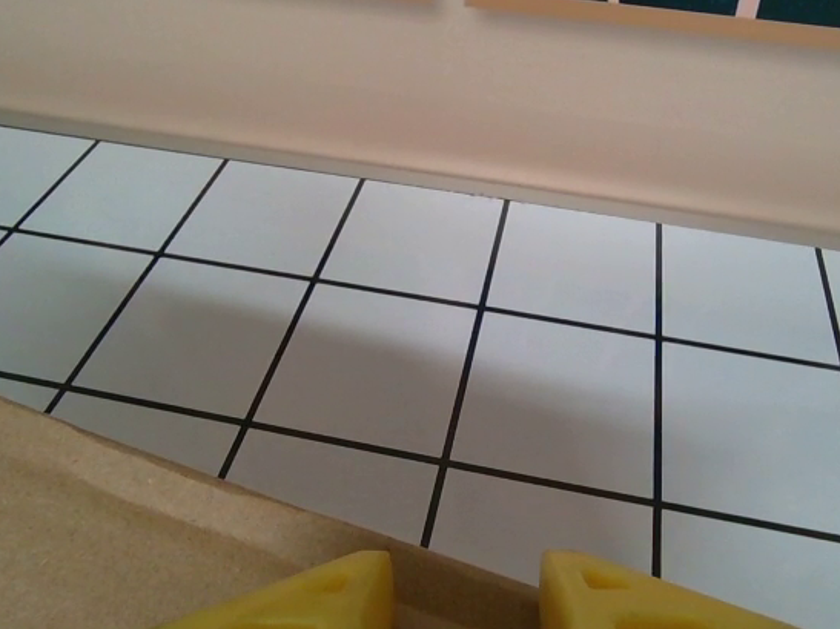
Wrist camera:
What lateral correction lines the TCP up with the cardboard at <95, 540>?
Left 6.9 cm
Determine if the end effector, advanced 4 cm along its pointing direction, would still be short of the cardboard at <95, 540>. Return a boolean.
False
